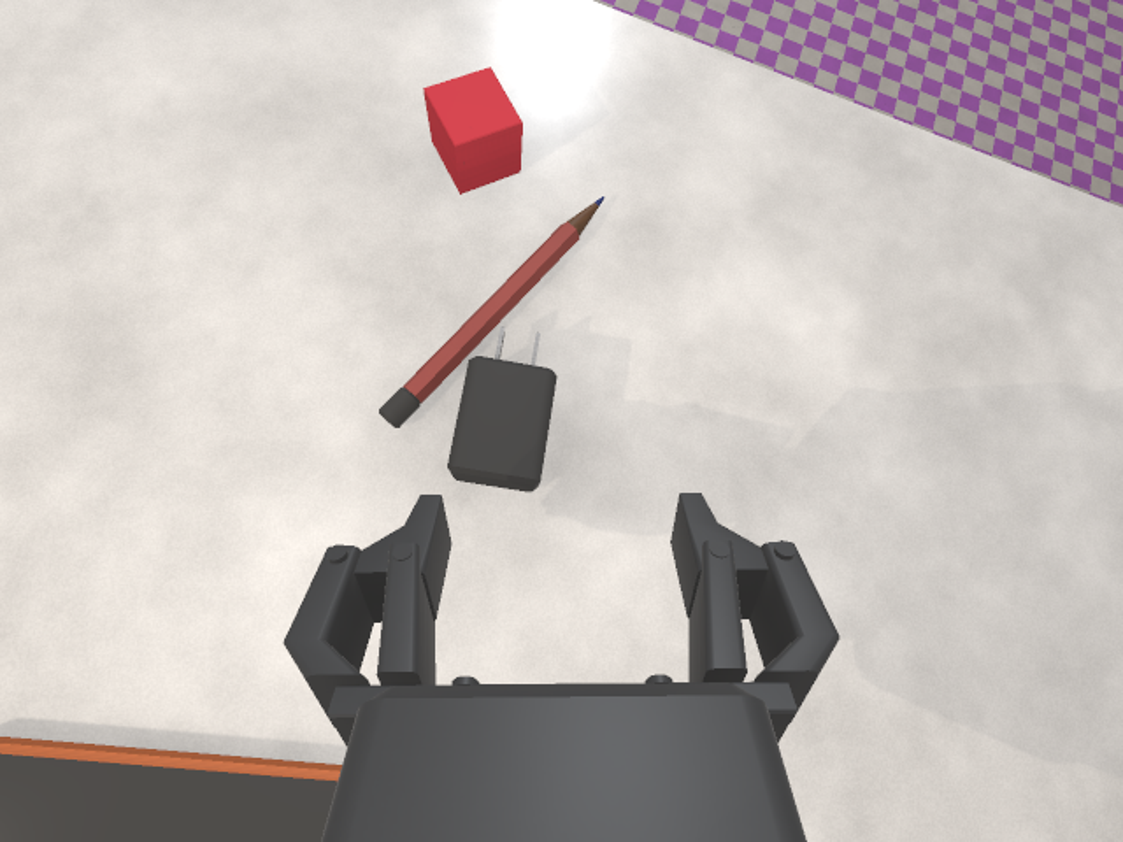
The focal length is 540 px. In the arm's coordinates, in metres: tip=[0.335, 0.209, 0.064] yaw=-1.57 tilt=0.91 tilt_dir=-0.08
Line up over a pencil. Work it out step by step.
Pencil: pixel (485, 320)
Where the gripper would land if lowered vertically: (548, 527)
Error right in the picture ≈ -0.023 m
Error up in the picture ≈ 0.074 m
Picture right, in the arm's axes = (cos(yaw), sin(yaw)) = (cos(-1.57), sin(-1.57)) = (0.001, -1.000)
Picture up, in the arm's axes = (-sin(yaw), cos(yaw)) = (1.000, 0.001)
Move = error right × picture right + error up × picture up = -0.023 × (0.001, -1.000) + 0.074 × (1.000, 0.001) = (0.074, 0.023) m
Target = tip + move = (0.335, 0.209) + (0.074, 0.023) = (0.409, 0.232) m
Length of the move = √(0.074² + 0.023²) = 0.077 m
Lined up before the move (within 0.02 m)? 0.077 ≥ 0.02, so no
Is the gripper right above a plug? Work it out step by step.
Plug: pixel (502, 421)
Where the gripper would land if lowered vertically: (548, 527)
Error right in the picture ≈ -0.016 m
Error up in the picture ≈ 0.032 m
Picture right, in the arm's axes = (cos(yaw), sin(yaw)) = (cos(-1.57), sin(-1.57)) = (0.001, -1.000)
Picture up, in the arm's axes = (-sin(yaw), cos(yaw)) = (1.000, 0.001)
Move = error right × picture right + error up × picture up = -0.016 × (0.001, -1.000) + 0.032 × (1.000, 0.001) = (0.032, 0.016) m
Target = tip + move = (0.335, 0.209) + (0.032, 0.016) = (0.367, 0.225) m
Length of the move = √(0.032² + 0.016²) = 0.036 m
Lined up (within 0.02 m)? 0.036 ≥ 0.02, so no
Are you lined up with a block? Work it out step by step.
Block: pixel (474, 128)
Where the gripper would land if lowered vertically: (548, 527)
Error right in the picture ≈ -0.028 m
Error up in the picture ≈ 0.140 m
Picture right, in the arm's axes = (cos(yaw), sin(yaw)) = (cos(-1.57), sin(-1.57)) = (0.001, -1.000)
Picture up, in the arm's axes = (-sin(yaw), cos(yaw)) = (1.000, 0.001)
Move = error right × picture right + error up × picture up = -0.028 × (0.001, -1.000) + 0.140 × (1.000, 0.001) = (0.140, 0.028) m
Target = tip + move = (0.335, 0.209) + (0.140, 0.028) = (0.475, 0.237) m
Length of the move = √(0.140² + 0.028²) = 0.143 m
Lined up (within 0.02 m)? 0.143 ≥ 0.02, so no
